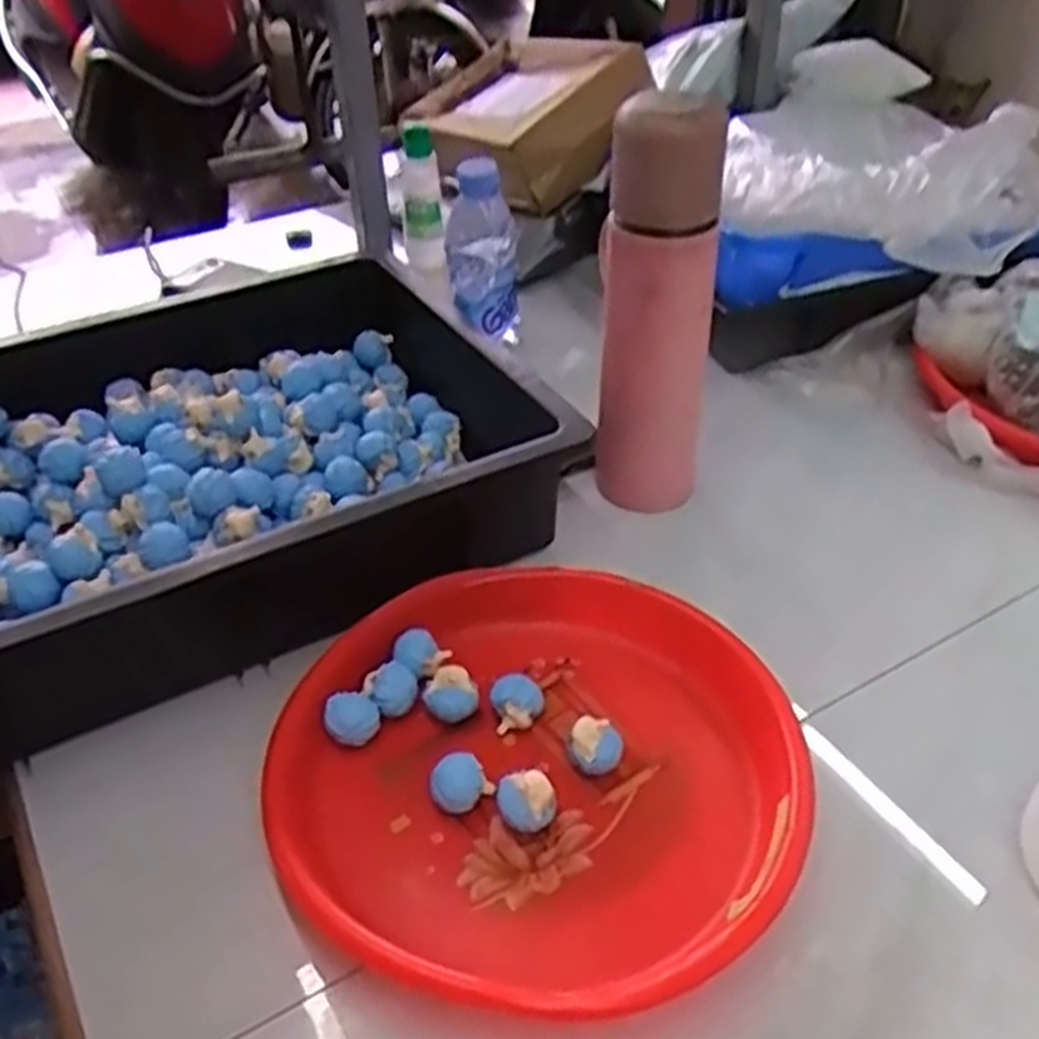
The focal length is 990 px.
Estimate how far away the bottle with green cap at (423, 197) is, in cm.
91.6
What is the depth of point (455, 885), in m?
0.479
